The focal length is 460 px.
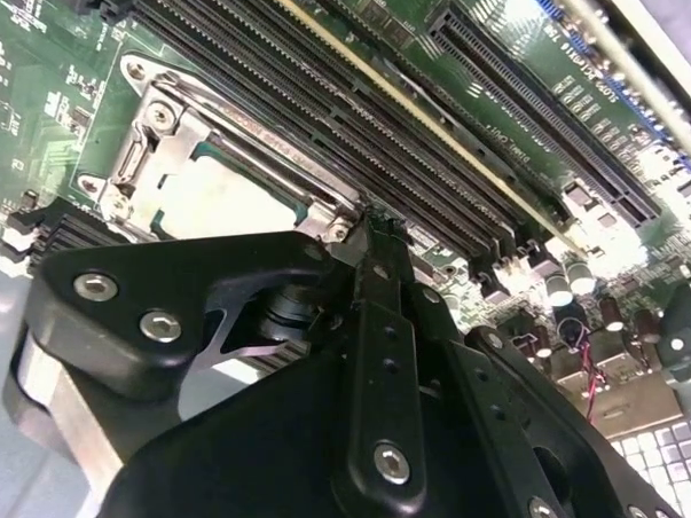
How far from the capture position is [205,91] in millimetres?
136

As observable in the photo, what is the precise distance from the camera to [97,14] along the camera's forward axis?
0.126 meters

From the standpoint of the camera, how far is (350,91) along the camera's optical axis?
0.129 metres

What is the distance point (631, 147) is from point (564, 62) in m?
0.035

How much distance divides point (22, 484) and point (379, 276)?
0.155 m

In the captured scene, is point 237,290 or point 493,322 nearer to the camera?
point 237,290

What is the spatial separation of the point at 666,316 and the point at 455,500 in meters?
0.149

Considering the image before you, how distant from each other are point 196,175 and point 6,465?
4.99 inches

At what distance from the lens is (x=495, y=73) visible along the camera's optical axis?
4.47 inches

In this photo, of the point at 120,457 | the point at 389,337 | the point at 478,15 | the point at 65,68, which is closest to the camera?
the point at 120,457

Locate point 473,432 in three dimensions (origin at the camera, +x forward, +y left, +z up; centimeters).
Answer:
(7.6, -2.2, -2.9)

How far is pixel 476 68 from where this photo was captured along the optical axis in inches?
4.48

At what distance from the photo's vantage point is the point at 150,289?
0.076 metres

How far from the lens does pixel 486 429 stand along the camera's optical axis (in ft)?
0.248

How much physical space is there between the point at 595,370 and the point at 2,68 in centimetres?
23.4

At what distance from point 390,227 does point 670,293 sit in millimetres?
110

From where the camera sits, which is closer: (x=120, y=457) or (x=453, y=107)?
(x=120, y=457)

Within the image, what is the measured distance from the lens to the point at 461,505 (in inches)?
2.66

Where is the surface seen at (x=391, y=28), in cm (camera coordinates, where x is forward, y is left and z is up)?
(11.9, -1.2, 6.0)

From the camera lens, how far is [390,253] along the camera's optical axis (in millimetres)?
134

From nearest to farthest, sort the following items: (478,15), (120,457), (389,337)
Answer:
(120,457) < (389,337) < (478,15)

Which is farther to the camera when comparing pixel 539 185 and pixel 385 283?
pixel 539 185

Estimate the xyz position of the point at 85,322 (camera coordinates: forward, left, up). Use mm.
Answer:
(65, 38, -9)
